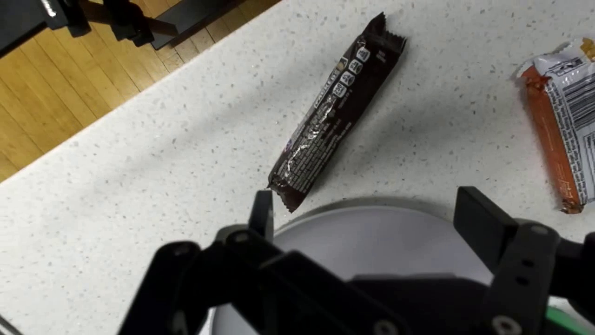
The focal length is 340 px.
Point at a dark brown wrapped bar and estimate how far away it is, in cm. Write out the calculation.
Location: (337, 112)
Opposite edges: (277, 194), (389, 31)
Size in pixels = sqrt((389 - 277)**2 + (194 - 31)**2) = 198 px
Actual size ~ 13.2 cm
Distance from the camera = focal length * actual size / size in pixels = 340 * 13.2 / 198 = 22.7 cm
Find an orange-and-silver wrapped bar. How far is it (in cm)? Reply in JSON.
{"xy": [558, 135], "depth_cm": 22.9}
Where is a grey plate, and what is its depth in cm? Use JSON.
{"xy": [381, 237], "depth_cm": 27.0}
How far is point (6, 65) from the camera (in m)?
1.065
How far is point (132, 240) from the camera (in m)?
0.277
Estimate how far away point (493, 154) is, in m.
0.257
